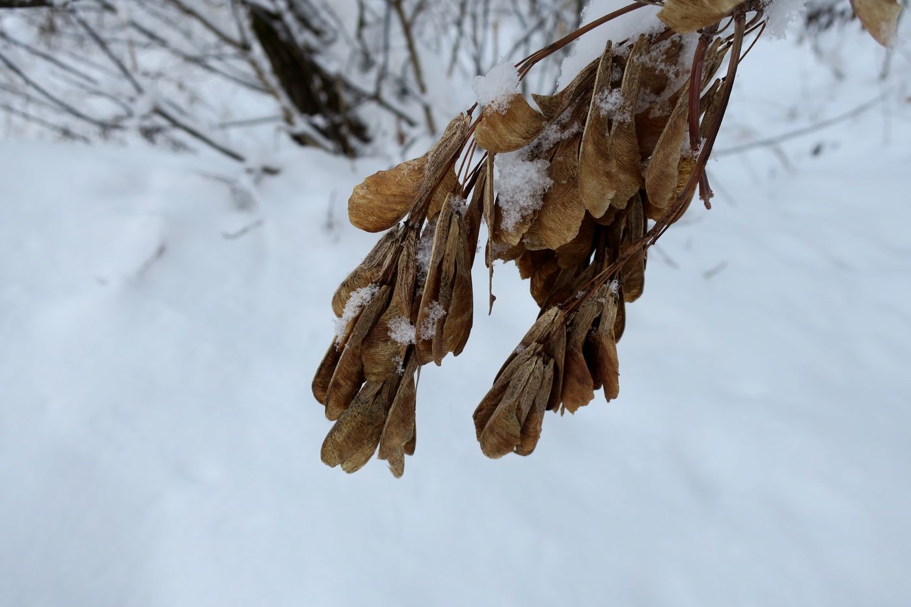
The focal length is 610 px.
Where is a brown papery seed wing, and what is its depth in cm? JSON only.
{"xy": [597, 144], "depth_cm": 11.2}
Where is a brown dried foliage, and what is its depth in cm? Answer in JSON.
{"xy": [546, 244], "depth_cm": 12.4}
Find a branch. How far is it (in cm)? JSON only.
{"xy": [804, 129], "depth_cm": 53.3}
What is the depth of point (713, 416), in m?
0.255
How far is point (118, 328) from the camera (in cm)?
28.8
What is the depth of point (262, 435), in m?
0.252
